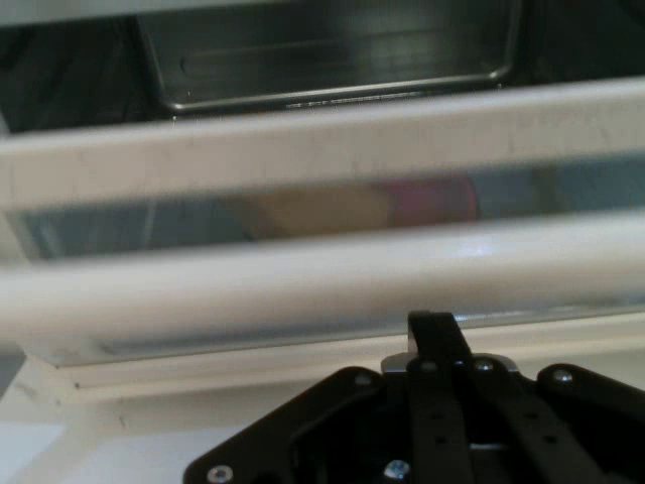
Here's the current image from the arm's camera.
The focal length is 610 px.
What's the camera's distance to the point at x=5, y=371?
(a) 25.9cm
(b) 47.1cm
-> b
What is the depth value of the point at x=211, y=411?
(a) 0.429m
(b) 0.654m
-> a
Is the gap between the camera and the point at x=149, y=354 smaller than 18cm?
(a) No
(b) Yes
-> a
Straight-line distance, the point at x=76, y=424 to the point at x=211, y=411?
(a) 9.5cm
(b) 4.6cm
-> a
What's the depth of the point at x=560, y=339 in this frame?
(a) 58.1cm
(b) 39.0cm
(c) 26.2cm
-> b
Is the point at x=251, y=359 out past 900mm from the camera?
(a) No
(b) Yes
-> a
